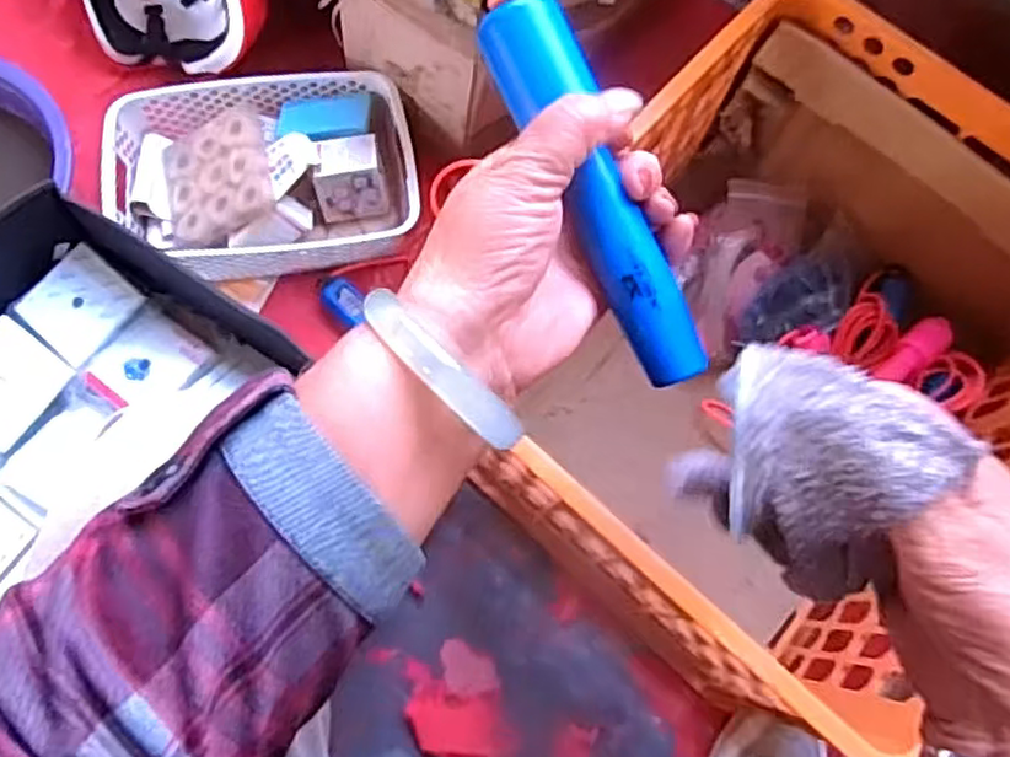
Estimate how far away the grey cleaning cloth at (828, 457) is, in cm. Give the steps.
Endpoints: (744, 347), (939, 503)
Physical size ≈ 9.3 cm
Size in pixels = √((939 − 744)² + (503 − 347)²) = 250 px
Focal length ≈ 840 px
Depth = focal length × physical size / size in pixels = 840 × 9.3 / 250 = 31.2 cm
